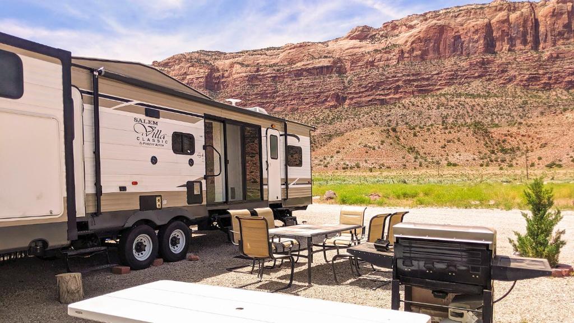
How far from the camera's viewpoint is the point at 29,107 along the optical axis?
5.30 meters

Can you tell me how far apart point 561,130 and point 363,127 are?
2405 centimetres

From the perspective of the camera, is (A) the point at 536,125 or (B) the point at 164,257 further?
(A) the point at 536,125

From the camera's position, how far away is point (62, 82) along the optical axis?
575 centimetres

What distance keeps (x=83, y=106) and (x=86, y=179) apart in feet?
3.25

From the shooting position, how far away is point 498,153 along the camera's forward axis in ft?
185

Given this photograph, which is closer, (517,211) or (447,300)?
(447,300)

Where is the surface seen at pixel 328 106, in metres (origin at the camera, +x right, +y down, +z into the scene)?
(7.05, -9.23, 78.19)

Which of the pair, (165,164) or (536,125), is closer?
(165,164)

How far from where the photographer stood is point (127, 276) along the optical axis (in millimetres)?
6762

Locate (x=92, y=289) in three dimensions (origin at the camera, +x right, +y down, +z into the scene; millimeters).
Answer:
(-2569, 1687, 6125)

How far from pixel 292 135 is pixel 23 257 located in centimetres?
728

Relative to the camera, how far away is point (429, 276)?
3.52 metres

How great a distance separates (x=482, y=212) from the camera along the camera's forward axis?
15836 mm

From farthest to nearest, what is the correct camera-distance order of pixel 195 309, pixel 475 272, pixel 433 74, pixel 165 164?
pixel 433 74 > pixel 165 164 > pixel 475 272 > pixel 195 309

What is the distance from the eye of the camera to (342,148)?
58.8m

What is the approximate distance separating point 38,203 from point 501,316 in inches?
206

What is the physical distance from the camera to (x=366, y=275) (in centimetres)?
695

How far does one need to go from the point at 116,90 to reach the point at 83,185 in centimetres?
157

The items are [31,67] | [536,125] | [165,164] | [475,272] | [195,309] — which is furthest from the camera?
[536,125]

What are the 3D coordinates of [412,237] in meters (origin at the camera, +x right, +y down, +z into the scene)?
(0.96, 0.58, 3.53)

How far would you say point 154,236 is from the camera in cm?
753

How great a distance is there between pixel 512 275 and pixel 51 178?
4944mm
